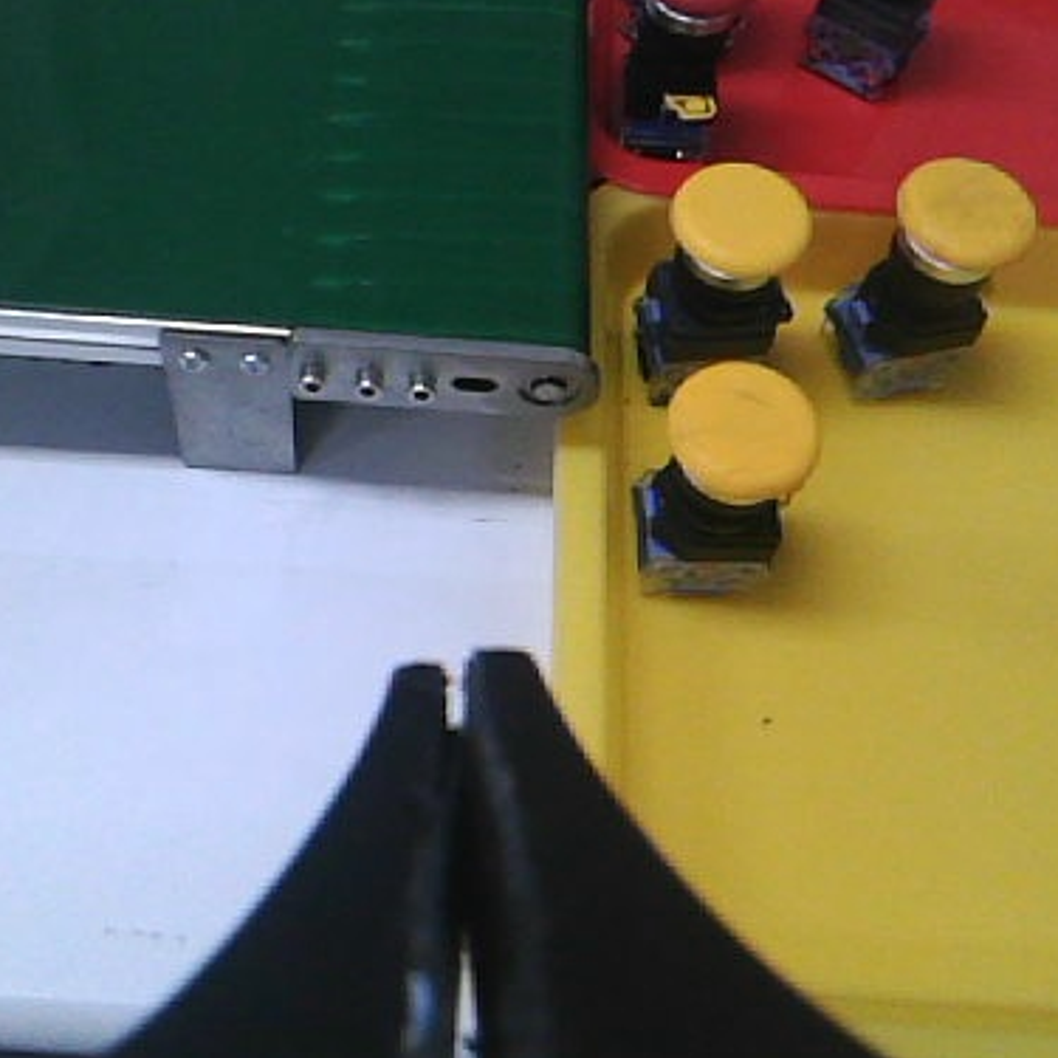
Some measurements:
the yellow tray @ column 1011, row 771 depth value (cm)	37.1
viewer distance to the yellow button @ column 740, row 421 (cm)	33.8
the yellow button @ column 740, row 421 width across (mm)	35
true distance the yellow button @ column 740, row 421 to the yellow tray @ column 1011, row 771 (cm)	12.6
